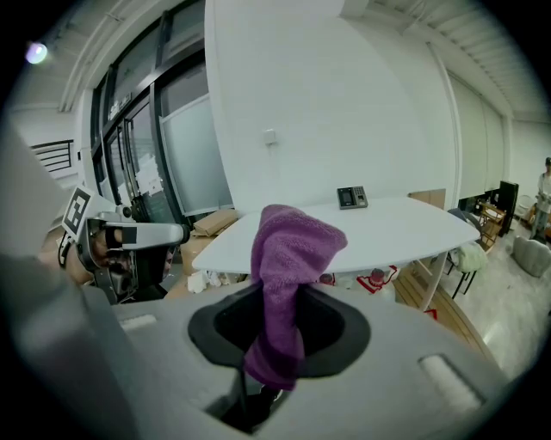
Is it the purple cloth at (288, 259) or the spot at pixel (208, 161) that's closer to the camera?

purple cloth at (288, 259)

Is it the spot at pixel (286, 247) or the spot at pixel (225, 131) that's closer to the camera?

spot at pixel (286, 247)

Is it the spot at pixel (321, 199) or the spot at pixel (339, 210) that's closer to the camera?

spot at pixel (339, 210)

Is it the spot at pixel (223, 232) or the spot at pixel (158, 200) that's closer to the camera?

spot at pixel (223, 232)

How far is it from the purple cloth at (288, 259) over to the spot at pixel (223, 232), in mm? Leave out the unit.

736

Tell me how far it is between the spot at pixel (339, 210) and the spot at pixel (158, 200). (Unit: mm) Leave out the unit.

2077

